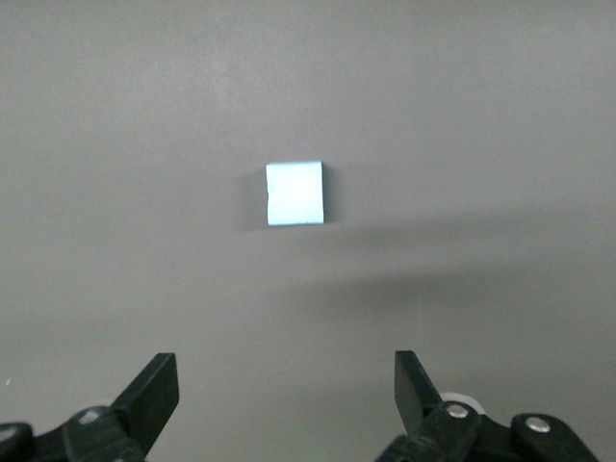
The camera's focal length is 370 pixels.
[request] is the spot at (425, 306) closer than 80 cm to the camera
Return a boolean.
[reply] True
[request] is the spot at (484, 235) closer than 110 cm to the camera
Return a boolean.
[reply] True
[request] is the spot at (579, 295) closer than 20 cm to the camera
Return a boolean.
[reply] False
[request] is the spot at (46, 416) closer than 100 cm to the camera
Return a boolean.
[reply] True
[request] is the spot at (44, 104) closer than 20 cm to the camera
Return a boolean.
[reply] False
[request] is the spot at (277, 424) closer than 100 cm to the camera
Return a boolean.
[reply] True
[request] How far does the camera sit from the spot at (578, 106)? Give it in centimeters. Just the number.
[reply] 41.1
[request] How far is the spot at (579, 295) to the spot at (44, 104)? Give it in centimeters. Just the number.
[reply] 67.8
